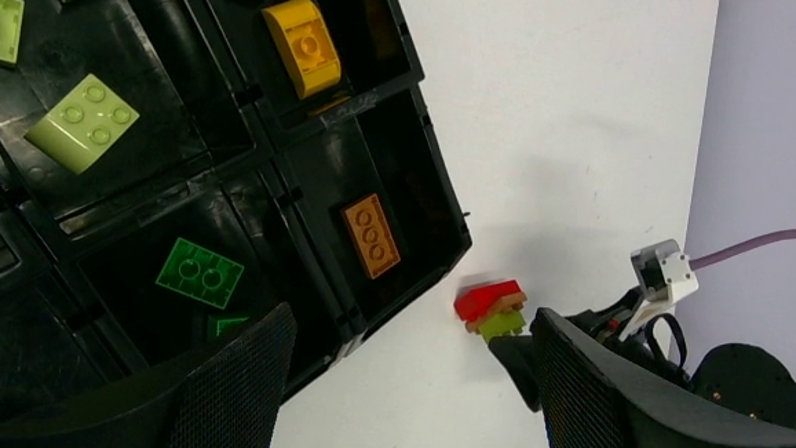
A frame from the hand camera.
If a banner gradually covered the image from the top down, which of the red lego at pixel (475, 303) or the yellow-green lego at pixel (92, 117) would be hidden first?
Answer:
the yellow-green lego
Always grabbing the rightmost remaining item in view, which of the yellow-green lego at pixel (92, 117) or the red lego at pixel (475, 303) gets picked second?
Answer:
the yellow-green lego
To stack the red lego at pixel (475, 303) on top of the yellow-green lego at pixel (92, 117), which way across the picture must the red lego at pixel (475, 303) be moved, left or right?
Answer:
left
